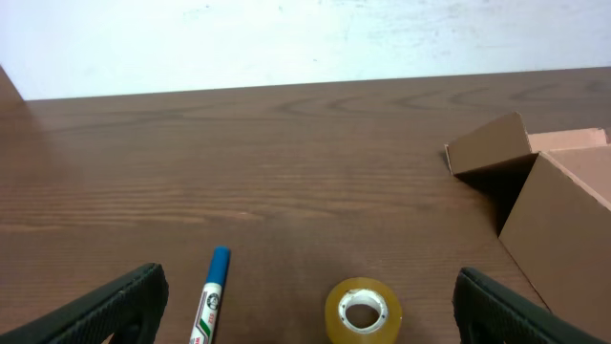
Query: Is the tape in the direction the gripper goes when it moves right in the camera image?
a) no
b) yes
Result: b)
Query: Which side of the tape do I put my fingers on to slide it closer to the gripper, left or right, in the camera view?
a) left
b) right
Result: b)
